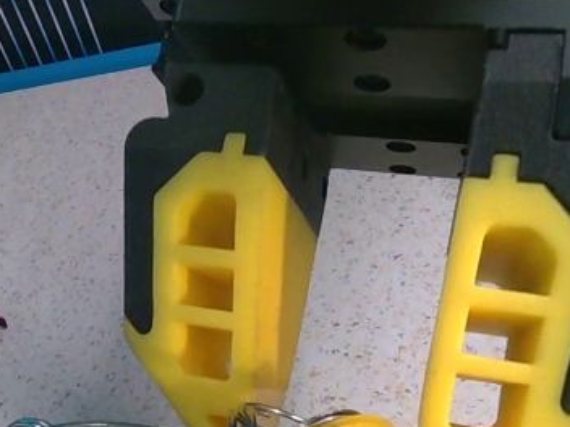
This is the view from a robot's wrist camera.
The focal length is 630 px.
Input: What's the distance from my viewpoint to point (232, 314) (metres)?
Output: ~0.107 m
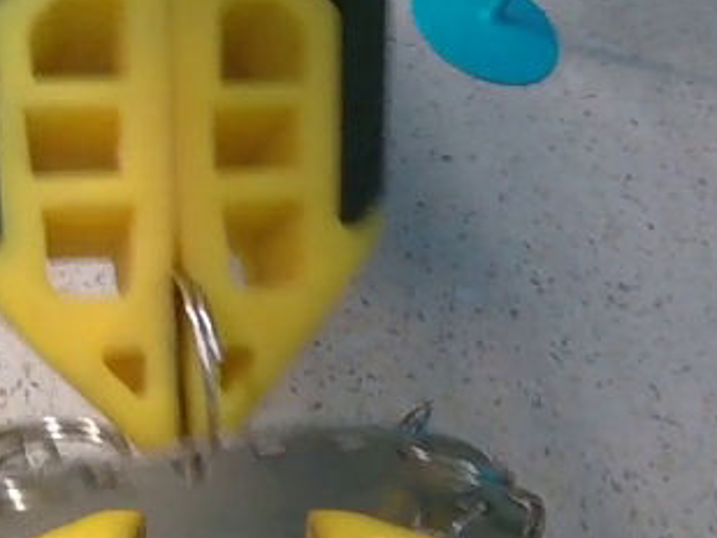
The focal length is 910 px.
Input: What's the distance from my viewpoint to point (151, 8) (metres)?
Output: ~0.097 m
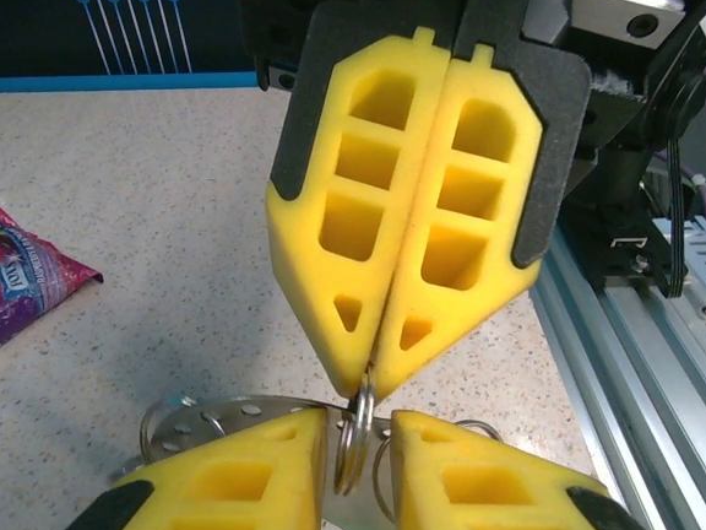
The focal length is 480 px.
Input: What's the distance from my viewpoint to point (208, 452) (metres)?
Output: ~0.073 m
